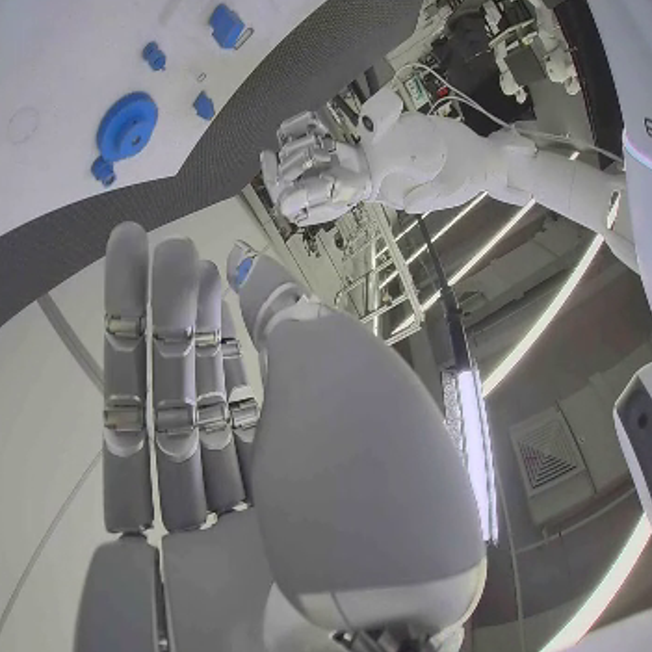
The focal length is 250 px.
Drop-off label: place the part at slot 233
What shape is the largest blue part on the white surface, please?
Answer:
It is round, like a disc.
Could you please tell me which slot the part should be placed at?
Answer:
Slot 233
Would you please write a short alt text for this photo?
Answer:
Robot hands beside a table of blue parts
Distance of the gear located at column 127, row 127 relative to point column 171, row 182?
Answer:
I get 8.3 inches.
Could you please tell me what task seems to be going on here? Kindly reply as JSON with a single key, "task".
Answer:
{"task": "handling or assembling small parts on a table"}
